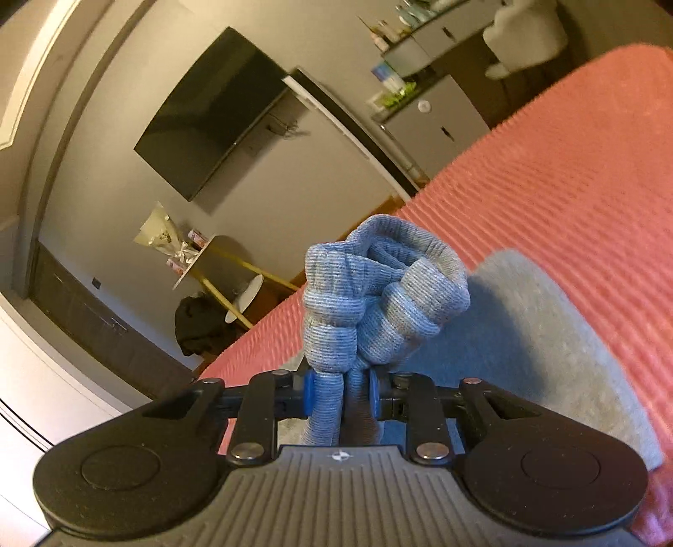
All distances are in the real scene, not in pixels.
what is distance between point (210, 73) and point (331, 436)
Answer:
1.97 metres
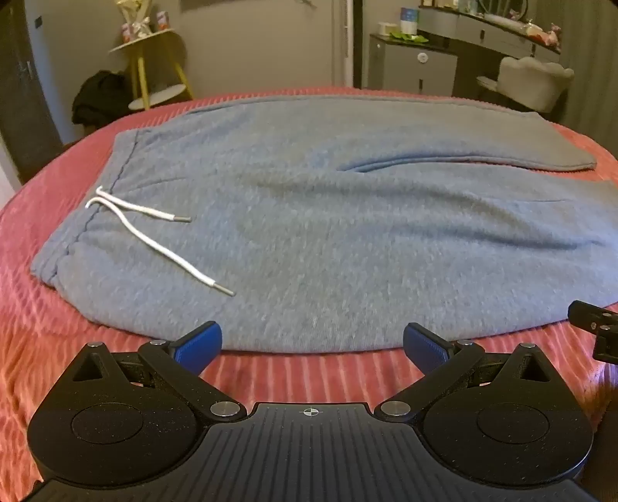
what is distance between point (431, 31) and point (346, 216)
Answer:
1.65 metres
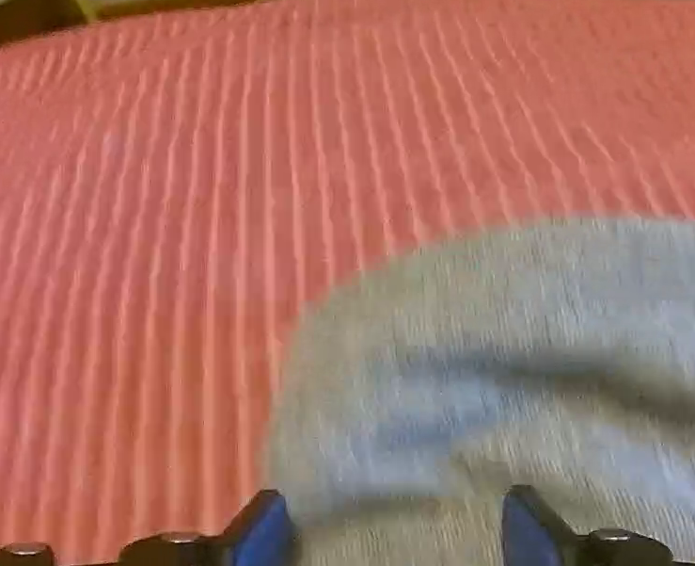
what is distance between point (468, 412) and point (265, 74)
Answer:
0.30 metres
